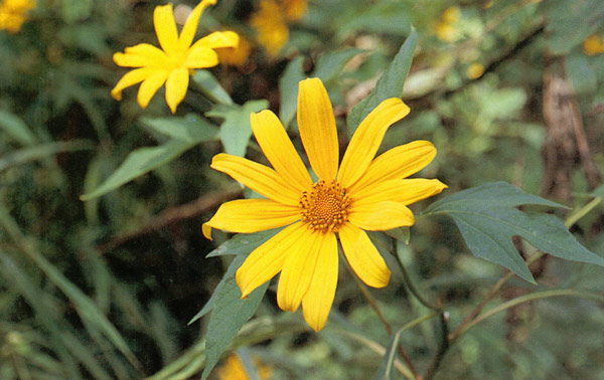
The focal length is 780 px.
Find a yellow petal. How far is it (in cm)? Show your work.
Pixel: (318, 128)
Edges: (309, 78), (327, 180)
Span in the image = √((327 - 309)² + (180 - 78)²) = 104 px
Real span ≈ 4.0 cm
Depth = focal length × real span / span in the image = 780 × 4.0 / 104 = 30.0 cm
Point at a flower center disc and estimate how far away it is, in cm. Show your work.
Pixel: (325, 206)
Edges: (318, 229), (333, 180)
Span in the image = √((333 - 318)² + (229 - 180)²) = 51 px
Real span ≈ 2.0 cm
Depth = focal length × real span / span in the image = 780 × 2.0 / 51 = 30.6 cm
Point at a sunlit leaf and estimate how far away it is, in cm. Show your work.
Pixel: (290, 89)
Edges: (285, 128), (297, 56)
Span in the image = √((297 - 285)² + (128 - 56)²) = 73 px
Real span ≈ 3.4 cm
Depth = focal length × real span / span in the image = 780 × 3.4 / 73 = 36.3 cm
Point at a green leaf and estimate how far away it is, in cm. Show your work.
Pixel: (158, 153)
Edges: (82, 199), (206, 121)
Span in the image = √((206 - 82)² + (199 - 121)²) = 146 px
Real span ≈ 6.7 cm
Depth = focal length × real span / span in the image = 780 × 6.7 / 146 = 35.8 cm
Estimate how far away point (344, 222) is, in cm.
30.7
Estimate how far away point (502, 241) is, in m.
0.286
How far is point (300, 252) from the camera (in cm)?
29.6
